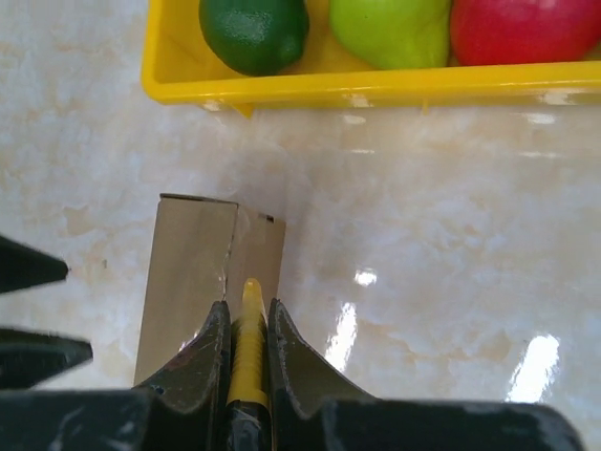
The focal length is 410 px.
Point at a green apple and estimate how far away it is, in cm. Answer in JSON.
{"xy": [392, 34], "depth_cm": 23.6}
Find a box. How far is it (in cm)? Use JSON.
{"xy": [213, 243], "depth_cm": 22.2}
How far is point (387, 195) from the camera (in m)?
0.28
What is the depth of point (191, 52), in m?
0.31
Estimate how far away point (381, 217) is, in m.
0.28
